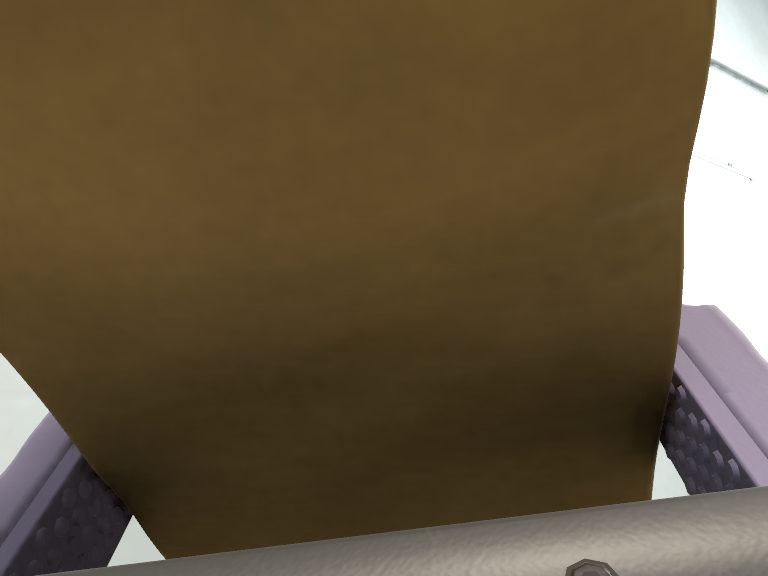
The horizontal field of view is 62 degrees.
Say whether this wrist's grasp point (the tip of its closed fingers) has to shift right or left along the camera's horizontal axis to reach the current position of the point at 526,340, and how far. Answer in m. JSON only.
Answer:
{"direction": "right", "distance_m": 0.020}

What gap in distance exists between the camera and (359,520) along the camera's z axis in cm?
11.7

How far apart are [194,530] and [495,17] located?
10.3 centimetres

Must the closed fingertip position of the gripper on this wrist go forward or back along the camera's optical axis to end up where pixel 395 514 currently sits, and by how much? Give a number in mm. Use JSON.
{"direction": "back", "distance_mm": 37}

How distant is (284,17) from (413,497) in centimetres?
8.3

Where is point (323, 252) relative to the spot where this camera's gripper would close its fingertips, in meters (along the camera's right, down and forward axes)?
(-0.007, -0.014, -0.075)

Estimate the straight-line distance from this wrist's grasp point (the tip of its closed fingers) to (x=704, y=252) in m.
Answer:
1.745

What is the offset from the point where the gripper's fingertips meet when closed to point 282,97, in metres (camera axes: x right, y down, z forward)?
(-0.010, -0.029, -0.087)

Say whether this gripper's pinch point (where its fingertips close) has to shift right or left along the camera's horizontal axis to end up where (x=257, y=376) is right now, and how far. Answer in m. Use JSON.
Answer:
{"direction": "left", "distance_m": 0.018}

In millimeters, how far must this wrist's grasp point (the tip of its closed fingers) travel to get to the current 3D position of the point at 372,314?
68

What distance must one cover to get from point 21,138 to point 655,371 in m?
0.088

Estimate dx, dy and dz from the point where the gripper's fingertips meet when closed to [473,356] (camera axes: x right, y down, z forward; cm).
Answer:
(1.3, 0.1, -6.2)

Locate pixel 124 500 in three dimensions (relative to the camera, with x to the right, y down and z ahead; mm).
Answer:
(-47, 38, 114)

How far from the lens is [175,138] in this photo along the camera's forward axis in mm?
68

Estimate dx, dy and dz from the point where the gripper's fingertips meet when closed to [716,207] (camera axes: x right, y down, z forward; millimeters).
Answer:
(930, -234, 1621)

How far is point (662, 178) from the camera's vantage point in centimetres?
7.4

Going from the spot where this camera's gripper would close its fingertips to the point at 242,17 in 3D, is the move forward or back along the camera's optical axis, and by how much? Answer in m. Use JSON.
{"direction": "back", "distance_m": 0.092}

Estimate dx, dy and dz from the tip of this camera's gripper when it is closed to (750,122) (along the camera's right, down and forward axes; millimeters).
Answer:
(1193, -548, 1911)

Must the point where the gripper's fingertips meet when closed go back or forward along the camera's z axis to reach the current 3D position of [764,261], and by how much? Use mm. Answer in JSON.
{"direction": "forward", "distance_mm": 1671}

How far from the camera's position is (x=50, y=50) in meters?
0.062
